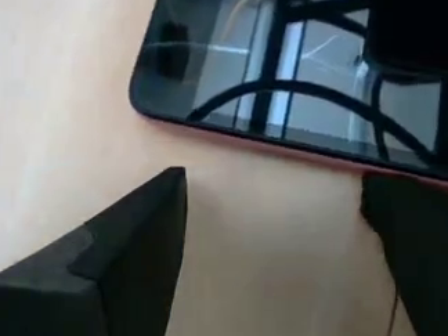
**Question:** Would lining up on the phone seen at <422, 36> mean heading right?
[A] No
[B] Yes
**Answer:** B

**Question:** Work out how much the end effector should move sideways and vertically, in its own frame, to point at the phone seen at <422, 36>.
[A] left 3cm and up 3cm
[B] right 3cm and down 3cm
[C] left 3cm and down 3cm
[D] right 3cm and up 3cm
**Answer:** D

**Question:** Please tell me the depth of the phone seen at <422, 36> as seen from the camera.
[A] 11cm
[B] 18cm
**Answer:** A

